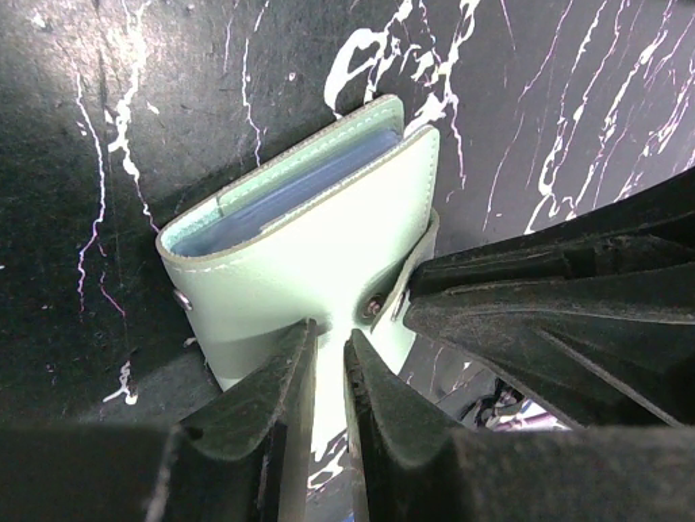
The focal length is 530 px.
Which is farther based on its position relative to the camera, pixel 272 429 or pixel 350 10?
pixel 350 10

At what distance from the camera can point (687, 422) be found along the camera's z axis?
0.135 m

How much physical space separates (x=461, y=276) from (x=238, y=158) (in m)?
0.073

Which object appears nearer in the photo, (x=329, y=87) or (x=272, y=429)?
(x=272, y=429)

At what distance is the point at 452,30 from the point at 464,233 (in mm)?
92

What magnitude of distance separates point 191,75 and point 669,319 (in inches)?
4.53

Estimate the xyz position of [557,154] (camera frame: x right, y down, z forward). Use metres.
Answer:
(0.096, -0.048, 0.245)

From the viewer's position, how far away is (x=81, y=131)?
0.302 feet

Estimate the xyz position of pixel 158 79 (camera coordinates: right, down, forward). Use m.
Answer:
(-0.035, -0.034, 0.097)

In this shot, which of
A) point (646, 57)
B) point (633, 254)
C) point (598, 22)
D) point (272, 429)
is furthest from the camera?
point (646, 57)

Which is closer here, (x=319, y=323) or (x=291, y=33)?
(x=291, y=33)

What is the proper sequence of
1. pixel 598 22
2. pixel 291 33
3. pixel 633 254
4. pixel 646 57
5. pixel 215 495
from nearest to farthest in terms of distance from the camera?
pixel 215 495, pixel 291 33, pixel 633 254, pixel 598 22, pixel 646 57

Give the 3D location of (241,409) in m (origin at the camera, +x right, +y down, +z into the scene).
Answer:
(-0.017, 0.024, 0.086)

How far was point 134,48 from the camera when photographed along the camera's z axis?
0.299 ft

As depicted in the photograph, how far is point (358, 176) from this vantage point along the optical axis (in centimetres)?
12.2

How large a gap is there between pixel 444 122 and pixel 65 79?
114mm

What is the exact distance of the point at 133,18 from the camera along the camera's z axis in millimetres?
88

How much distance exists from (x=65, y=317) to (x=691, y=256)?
0.501 ft

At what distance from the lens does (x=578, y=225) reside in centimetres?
15.0

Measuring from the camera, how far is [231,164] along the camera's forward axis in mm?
119

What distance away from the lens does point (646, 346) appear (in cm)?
13.6

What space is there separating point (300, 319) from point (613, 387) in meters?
0.089

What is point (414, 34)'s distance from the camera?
138 millimetres
